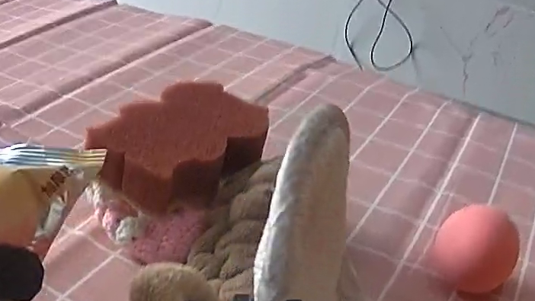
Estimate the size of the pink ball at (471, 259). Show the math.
Actual size ≈ 5.4 cm
Endpoints: (455, 293), (496, 207)
Apparent size = √((496 - 455)² + (293 - 207)²) = 95 px
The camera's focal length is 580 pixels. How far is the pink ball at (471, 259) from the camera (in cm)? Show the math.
Distance from the camera = focal length × actual size / apparent size = 580 × 5.4 / 95 = 33.0 cm
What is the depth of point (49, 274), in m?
0.320
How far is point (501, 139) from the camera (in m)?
0.489
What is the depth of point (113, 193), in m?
0.326
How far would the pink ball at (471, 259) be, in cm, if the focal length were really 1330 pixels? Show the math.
Distance from the camera = focal length × actual size / apparent size = 1330 × 5.4 / 95 = 75.6 cm
